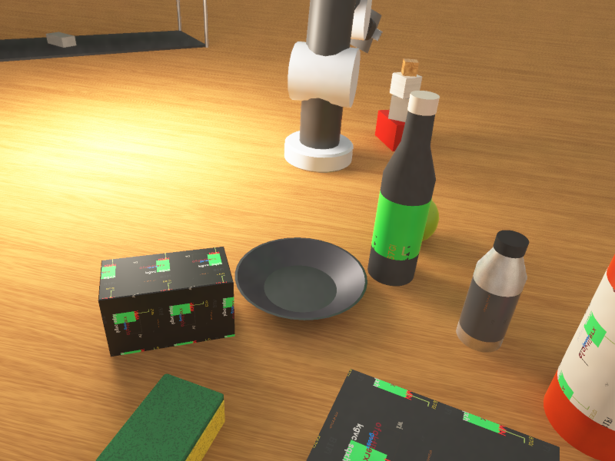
the box at pixel 166,300 depth value ... 46.4 cm
point 214,238 distance from lens ... 66.9 cm
farther target (the cube at pixel 410,67, the bottle at pixel 405,197) ... the cube
camera-to-point 330,444 distance ... 39.0 cm
depth difference (point 370,331 farther than point 316,410) ... 9.0 cm
point 236,31-point 381,394 closer to camera ... point 381,394
depth reading for point 217,397 ... 40.7 cm
dist point 214,238 to the bottle at pixel 405,197 ... 27.4 cm
